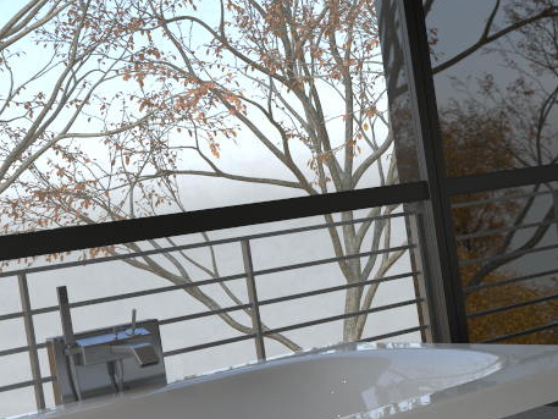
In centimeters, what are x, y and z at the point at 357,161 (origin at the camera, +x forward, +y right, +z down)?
(706, 50, -31)

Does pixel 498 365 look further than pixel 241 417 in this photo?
No

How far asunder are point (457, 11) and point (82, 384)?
8.44 ft

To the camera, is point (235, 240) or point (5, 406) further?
point (235, 240)

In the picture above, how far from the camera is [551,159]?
4693 mm

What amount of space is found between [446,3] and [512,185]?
35.9 inches

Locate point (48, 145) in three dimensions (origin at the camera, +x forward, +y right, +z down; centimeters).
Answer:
(1634, -350, -96)

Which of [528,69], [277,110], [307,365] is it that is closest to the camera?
[307,365]

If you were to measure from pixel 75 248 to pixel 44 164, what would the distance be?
171cm

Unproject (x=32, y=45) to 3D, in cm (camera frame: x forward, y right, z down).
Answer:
(590, -135, -89)

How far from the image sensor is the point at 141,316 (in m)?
5.78

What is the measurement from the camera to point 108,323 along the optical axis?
567 cm

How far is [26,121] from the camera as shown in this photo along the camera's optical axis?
5.73 meters

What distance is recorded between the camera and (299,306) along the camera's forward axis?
6516 millimetres

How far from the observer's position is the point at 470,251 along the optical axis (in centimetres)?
513

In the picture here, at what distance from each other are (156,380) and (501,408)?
4.57 ft

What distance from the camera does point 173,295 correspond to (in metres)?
5.95

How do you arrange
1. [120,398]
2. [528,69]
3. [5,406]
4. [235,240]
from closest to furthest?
[120,398], [528,69], [5,406], [235,240]

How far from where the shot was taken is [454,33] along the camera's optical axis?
5.07 m

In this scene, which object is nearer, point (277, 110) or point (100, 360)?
point (100, 360)

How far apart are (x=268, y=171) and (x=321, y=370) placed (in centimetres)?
299

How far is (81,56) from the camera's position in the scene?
56.5 feet

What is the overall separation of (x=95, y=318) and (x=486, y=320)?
1.99 m
